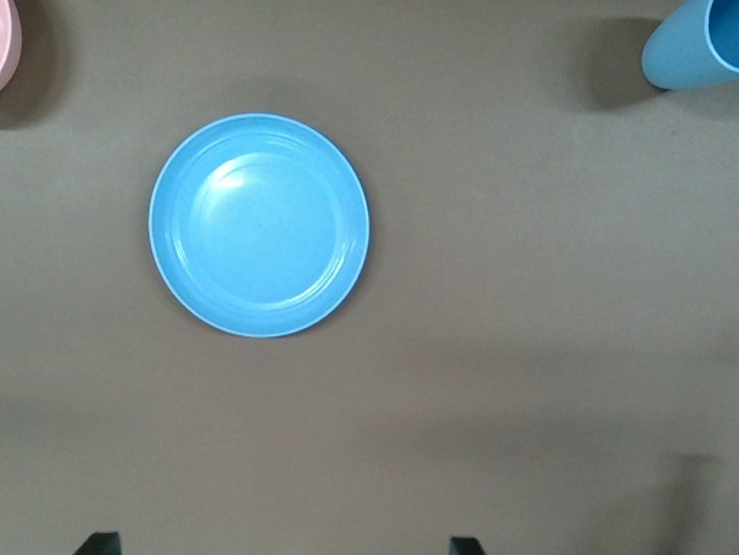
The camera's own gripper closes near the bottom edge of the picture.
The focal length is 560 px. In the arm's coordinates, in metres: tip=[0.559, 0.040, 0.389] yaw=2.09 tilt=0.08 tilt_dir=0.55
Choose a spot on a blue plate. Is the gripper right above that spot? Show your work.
Blue plate: pixel (259, 225)
Where the gripper would land: (310, 331)
Error right in the image ≈ -0.046 m
Error up in the image ≈ 0.102 m
Image right, in the arm's axes = (cos(yaw), sin(yaw)) = (cos(2.09), sin(2.09)) = (-0.496, 0.868)
Image up, in the arm's axes = (-sin(yaw), cos(yaw)) = (-0.868, -0.496)
Move = error right × image right + error up × image up = -0.046 × (-0.496, 0.868) + 0.102 × (-0.868, -0.496) = (-0.066, -0.091) m
Goal = tip + move = (0.559, 0.040) + (-0.066, -0.091) = (0.493, -0.051) m
Length of the move = √((-0.066)² + (-0.091)²) = 0.112 m
Lined up (within 0.02 m)? 0.112 ≥ 0.02, so no
